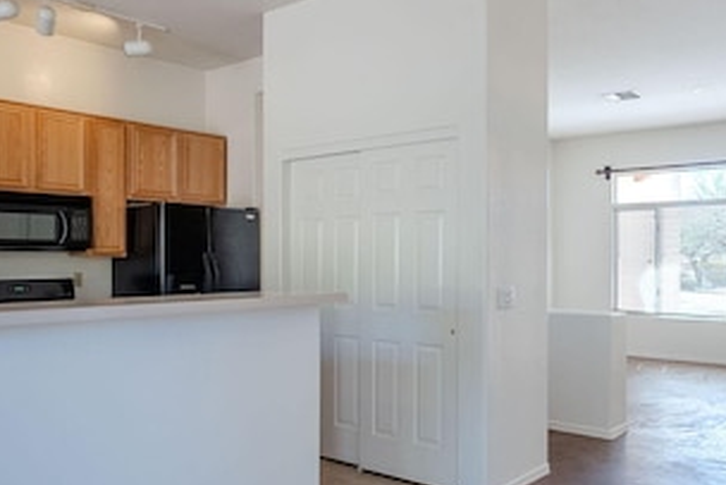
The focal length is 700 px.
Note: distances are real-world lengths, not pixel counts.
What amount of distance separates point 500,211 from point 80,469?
7.59ft

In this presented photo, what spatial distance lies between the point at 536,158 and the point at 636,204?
553 cm

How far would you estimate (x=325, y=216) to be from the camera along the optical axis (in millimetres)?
4486

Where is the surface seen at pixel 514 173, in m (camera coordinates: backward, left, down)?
(-3.83, -0.85, -0.38)

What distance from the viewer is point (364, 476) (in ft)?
13.6

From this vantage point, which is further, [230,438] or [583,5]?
[583,5]

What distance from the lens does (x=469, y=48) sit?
12.0ft

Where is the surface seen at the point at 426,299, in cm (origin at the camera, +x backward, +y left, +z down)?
(-390, -37, 32)

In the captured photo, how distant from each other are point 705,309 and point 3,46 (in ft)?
25.4

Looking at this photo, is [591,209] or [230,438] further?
[591,209]

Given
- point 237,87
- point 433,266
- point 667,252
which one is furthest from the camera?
point 667,252

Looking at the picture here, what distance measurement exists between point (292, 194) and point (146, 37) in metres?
1.77

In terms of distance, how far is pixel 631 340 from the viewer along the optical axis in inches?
349

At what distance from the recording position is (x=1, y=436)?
88.2 inches

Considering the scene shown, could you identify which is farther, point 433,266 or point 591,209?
point 591,209

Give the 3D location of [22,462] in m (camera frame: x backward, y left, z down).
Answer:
(-2.28, 1.05, 0.69)

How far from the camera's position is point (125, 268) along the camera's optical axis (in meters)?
5.62

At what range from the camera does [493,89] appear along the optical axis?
143 inches

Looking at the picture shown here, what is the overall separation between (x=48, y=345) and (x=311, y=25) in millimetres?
2834

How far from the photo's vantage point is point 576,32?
16.5ft

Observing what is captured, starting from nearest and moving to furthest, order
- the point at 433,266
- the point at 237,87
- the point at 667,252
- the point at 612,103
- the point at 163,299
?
1. the point at 163,299
2. the point at 433,266
3. the point at 237,87
4. the point at 612,103
5. the point at 667,252

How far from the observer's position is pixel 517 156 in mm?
3844

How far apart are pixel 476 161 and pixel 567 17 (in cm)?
177
